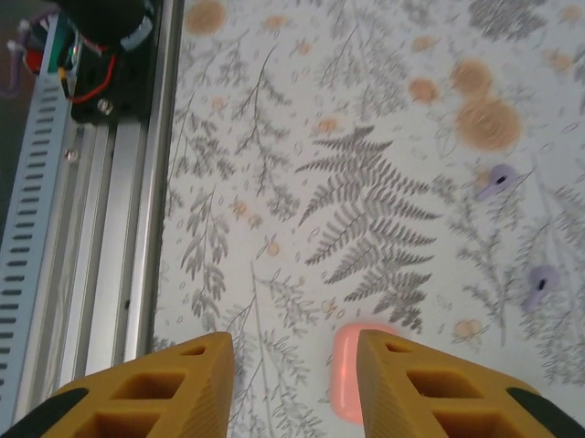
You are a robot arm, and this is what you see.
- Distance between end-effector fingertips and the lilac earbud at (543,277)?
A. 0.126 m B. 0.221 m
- B
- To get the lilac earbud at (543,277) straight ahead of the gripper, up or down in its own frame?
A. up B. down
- B
